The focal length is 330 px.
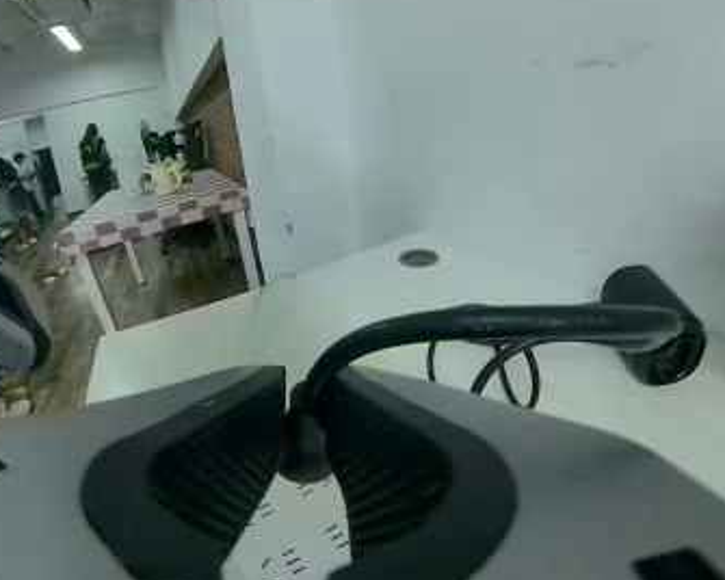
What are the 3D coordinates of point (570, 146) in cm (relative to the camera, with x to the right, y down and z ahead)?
(27.0, -16.6, 36.0)

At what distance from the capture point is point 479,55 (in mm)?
395

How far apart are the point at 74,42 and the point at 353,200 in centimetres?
558.1

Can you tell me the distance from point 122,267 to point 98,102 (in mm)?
3243

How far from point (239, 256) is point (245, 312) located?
230.5 centimetres

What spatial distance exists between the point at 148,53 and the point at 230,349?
563.1 centimetres

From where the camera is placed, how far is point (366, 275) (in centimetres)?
53.9

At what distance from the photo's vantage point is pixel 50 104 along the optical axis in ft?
10.09

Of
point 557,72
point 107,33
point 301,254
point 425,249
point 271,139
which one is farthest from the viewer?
point 107,33

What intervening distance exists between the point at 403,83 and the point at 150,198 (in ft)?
4.70

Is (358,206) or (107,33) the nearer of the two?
(358,206)

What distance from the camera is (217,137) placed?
232.7 cm

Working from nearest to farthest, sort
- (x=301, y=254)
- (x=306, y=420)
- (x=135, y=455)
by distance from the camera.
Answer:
(x=135, y=455)
(x=306, y=420)
(x=301, y=254)

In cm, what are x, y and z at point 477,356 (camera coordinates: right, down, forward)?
(12.2, 7.3, 35.6)

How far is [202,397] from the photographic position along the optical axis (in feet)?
0.27

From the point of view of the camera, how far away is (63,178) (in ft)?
11.79

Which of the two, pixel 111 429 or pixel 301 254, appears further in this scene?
pixel 301 254

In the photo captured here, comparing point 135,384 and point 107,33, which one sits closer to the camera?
point 135,384

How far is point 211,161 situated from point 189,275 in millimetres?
1306

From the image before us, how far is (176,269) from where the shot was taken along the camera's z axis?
2468 millimetres

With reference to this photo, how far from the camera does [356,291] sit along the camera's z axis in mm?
499

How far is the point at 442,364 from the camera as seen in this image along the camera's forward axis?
35.6cm

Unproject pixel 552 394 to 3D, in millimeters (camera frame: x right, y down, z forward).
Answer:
(179, 104, 301)
